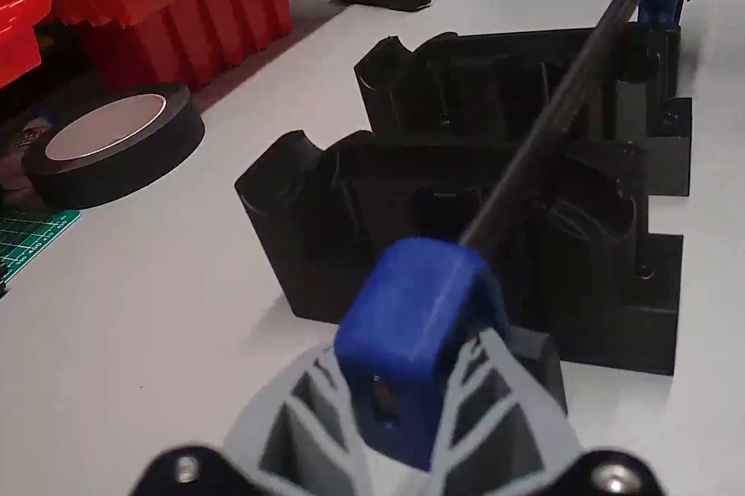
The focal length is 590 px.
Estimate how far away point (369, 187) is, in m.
0.169
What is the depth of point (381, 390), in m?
0.109
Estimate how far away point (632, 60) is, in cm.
21.0
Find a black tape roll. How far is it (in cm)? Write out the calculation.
Position in the image: (134, 136)
Edge pixels: (34, 186), (194, 109)
Apparent size = √((194 - 34)² + (186 - 109)²) = 178 px
Real size ≈ 10.1 cm
Distance from the camera = focal length · real size / apparent size = 590 · 10.1 / 178 = 33.5 cm
